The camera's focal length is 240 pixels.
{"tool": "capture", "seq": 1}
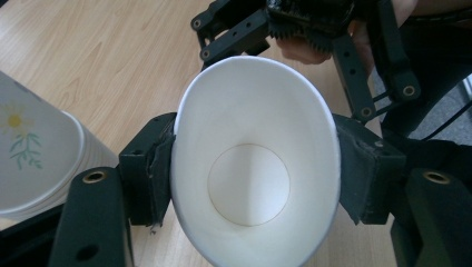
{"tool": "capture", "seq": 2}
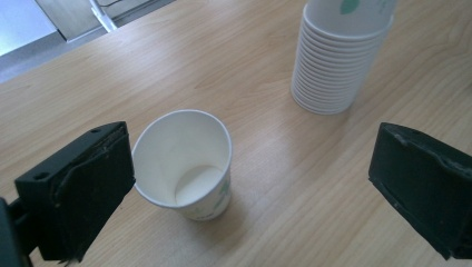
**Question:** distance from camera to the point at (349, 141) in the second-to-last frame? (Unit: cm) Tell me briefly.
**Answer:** About 8.2 centimetres from the camera.

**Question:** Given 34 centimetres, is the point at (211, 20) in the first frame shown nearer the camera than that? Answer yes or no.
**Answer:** yes

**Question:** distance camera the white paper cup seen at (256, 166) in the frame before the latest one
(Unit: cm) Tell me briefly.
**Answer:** 11.7 centimetres or so.

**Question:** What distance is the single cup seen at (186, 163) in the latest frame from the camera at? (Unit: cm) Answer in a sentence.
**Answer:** It's 23.9 centimetres away.

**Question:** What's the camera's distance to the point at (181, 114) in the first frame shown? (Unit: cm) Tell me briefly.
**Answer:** Roughly 8.9 centimetres.

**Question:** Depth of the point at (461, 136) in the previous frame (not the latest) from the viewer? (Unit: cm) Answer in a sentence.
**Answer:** It's about 91.3 centimetres away.

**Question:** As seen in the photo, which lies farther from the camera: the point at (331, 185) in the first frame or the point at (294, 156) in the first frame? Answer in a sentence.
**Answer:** I'd go with the point at (294, 156) in the first frame.

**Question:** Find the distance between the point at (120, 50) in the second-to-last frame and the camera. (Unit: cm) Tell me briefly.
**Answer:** Roughly 34.6 centimetres.

